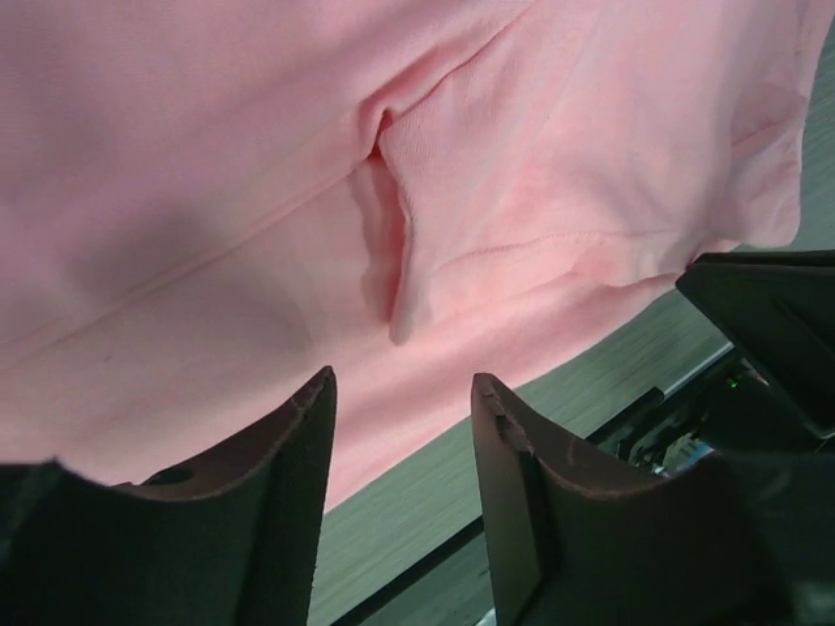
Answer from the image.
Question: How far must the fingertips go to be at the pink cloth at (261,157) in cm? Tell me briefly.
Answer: 7.1 centimeters.

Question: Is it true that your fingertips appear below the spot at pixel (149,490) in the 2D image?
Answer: No.

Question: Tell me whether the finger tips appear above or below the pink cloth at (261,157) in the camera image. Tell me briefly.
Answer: In the camera image, the finger tips are below the pink cloth at (261,157).

